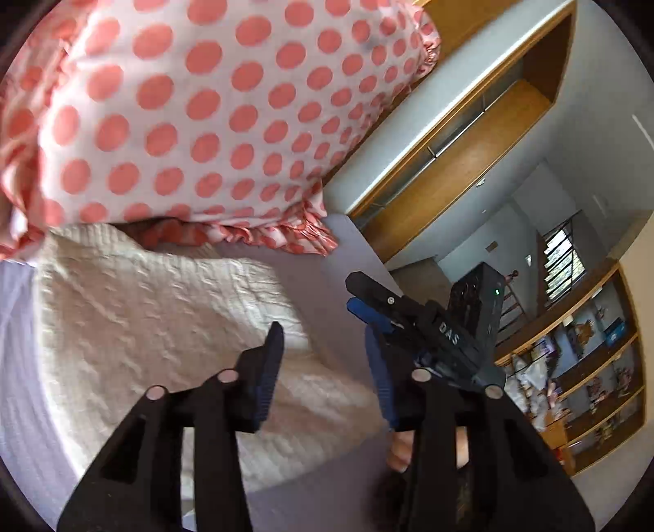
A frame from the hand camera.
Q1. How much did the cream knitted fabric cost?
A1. The photo can't tell us that.

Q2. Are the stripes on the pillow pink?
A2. It has coral-pink dots, not stripes.

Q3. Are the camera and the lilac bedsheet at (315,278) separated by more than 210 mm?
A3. yes

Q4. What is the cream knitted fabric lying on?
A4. A lilac-grey bedsheet.

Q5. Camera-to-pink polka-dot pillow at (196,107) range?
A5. 150 mm

